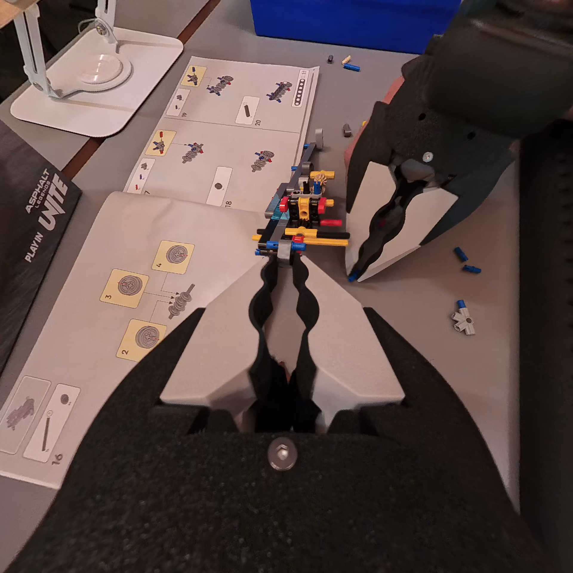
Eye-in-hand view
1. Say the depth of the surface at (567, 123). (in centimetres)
approximately 28.2 centimetres
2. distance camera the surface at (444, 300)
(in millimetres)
approximately 230 millimetres
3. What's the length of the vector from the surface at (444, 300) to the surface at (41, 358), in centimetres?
approximately 36.9 centimetres
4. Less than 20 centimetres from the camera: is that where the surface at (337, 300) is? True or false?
true
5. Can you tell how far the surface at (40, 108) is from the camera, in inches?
approximately 12.7 inches
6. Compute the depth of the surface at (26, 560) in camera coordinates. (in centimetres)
approximately 4.0 centimetres
